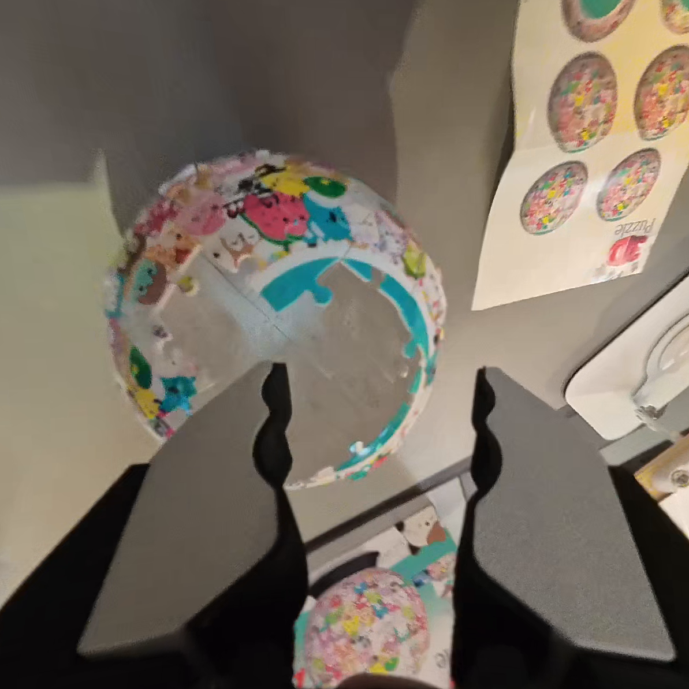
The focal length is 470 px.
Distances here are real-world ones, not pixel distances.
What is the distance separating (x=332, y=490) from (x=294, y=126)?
0.899 ft

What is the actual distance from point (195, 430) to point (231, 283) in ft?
0.172

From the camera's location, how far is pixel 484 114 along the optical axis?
0.248 meters

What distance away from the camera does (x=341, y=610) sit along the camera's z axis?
0.408 meters

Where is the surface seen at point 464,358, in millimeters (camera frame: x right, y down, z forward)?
(92, 13, 345)

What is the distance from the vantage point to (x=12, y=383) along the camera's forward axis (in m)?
0.249

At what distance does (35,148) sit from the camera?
0.202 meters

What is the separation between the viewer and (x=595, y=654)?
2.06 inches

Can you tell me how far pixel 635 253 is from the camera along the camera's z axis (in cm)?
33.8

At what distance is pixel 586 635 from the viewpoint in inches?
2.13

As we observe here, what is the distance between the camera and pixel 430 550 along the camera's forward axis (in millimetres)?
416

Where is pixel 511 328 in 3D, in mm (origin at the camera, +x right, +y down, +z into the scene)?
(127, -9, 343)

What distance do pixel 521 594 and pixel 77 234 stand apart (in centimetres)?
22.8

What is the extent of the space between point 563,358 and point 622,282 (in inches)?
2.88

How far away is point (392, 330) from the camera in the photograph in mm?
149

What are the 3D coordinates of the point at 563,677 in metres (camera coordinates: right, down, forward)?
(0.030, 0.045, 0.055)
